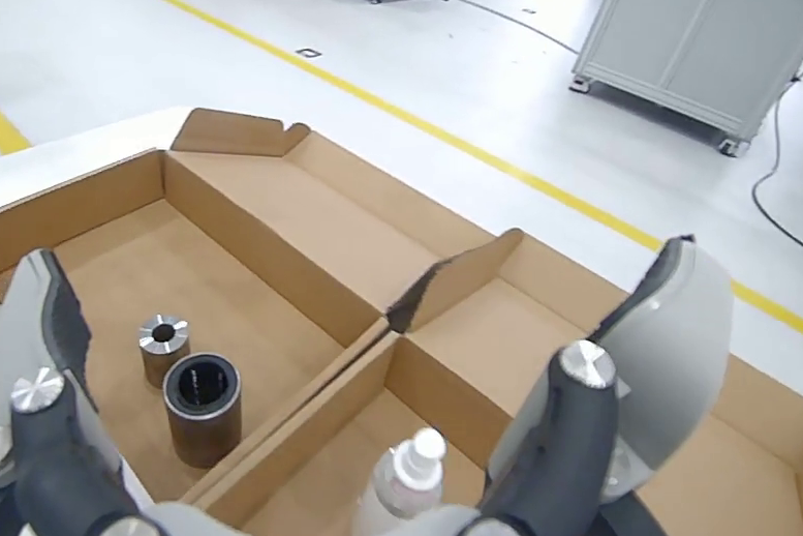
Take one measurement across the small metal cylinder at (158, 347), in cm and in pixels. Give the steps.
Physical size ≈ 4.6 cm
Opposite edges: (143, 367), (181, 319)
Size in the image = √((181 - 143)² + (367 - 319)²) = 61 px
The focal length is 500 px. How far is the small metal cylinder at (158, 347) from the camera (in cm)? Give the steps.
Distance = focal length × physical size / size in the image = 500 × 4.6 / 61 = 37.7 cm
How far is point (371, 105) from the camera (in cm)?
216.5
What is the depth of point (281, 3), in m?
3.15
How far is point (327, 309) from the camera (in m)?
0.45
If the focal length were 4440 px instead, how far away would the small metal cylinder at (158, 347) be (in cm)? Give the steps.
Distance = focal length × physical size / size in the image = 4440 × 4.6 / 61 = 334.8 cm
